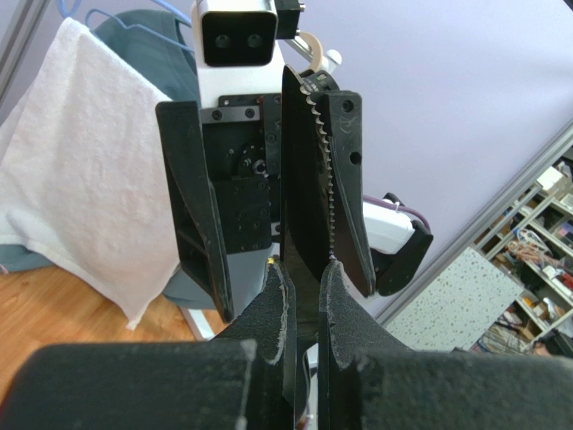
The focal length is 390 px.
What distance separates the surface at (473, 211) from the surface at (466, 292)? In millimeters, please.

About 1957 millimeters.

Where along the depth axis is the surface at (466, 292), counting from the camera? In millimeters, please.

Roughly 2595 millimeters.

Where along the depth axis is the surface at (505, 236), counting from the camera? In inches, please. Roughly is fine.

Its depth is about 178 inches.

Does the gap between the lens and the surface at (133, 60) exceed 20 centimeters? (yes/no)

yes

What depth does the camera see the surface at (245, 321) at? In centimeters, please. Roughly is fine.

Its depth is about 8 centimeters.

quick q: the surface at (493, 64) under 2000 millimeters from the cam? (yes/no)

yes

